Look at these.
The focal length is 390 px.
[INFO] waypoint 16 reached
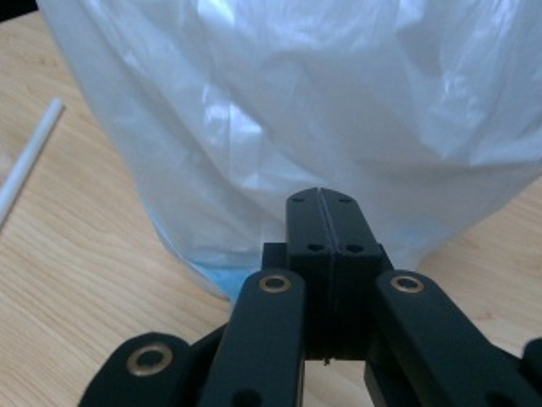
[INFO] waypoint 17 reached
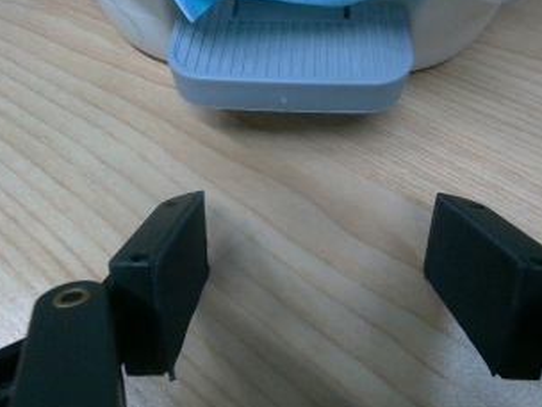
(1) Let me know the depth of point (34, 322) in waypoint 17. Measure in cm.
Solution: The distance from the camera to point (34, 322) in waypoint 17 is 6 cm.
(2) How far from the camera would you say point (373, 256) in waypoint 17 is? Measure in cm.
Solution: The camera sees point (373, 256) in waypoint 17 at a depth of 11 cm.
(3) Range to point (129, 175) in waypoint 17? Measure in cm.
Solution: Point (129, 175) in waypoint 17 is at a depth of 12 cm.
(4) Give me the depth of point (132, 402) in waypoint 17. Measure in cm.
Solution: The z-distance from the camera to point (132, 402) in waypoint 17 is 9 cm.
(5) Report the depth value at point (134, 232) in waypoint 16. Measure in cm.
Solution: From where the picture was taken, point (134, 232) in waypoint 16 is about 31 cm away.
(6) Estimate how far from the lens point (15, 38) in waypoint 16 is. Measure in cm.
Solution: Point (15, 38) in waypoint 16 sits 53 cm from the camera.
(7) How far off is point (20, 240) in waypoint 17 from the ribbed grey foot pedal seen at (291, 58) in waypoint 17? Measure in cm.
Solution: The estimated distance from point (20, 240) in waypoint 17 to the ribbed grey foot pedal seen at (291, 58) in waypoint 17 is 9 cm.
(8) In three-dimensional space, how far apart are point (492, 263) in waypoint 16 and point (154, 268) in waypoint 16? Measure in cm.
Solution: The estimated distance from point (154, 268) in waypoint 16 to point (492, 263) in waypoint 16 is 26 cm.
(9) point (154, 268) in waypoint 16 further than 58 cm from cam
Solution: no
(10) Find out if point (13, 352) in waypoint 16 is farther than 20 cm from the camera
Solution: yes
